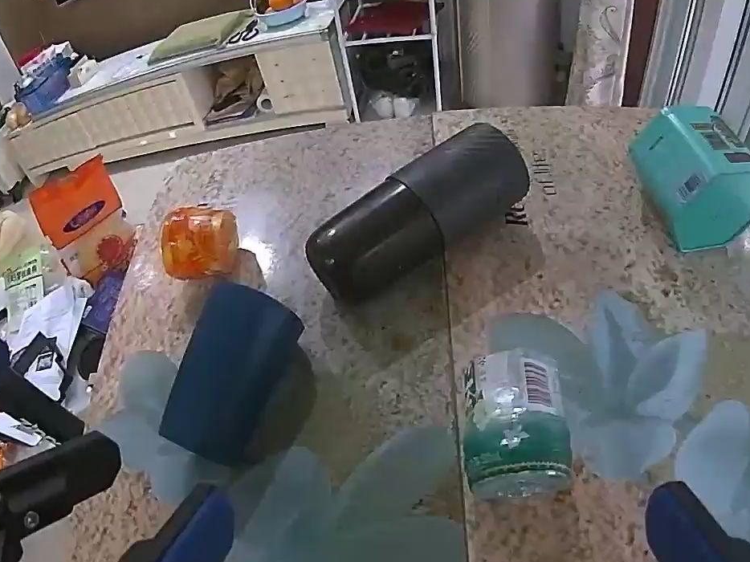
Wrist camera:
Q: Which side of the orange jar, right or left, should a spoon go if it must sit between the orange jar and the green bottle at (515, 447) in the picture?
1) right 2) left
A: 1
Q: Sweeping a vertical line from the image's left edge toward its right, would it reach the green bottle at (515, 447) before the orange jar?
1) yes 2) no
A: 2
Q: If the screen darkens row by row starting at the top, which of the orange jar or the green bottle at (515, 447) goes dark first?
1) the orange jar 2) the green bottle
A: 1
